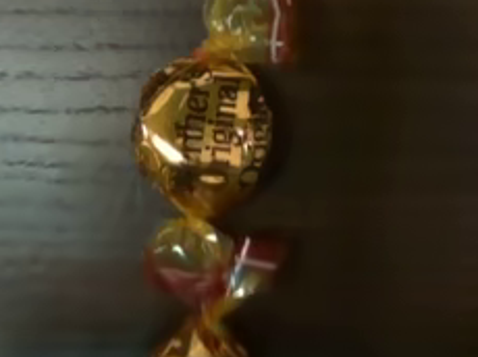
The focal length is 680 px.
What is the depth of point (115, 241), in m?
0.124
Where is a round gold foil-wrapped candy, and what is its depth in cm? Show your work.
Position in the image: (204, 117)
Edges: (202, 59), (202, 218)
Size in the image = 218 - 59 = 159 px
Real size ≈ 2.5 cm
Depth = focal length · real size / size in the image = 680 · 2.5 / 159 = 10.7 cm
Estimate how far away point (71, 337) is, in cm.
12.7
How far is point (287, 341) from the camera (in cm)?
12.6
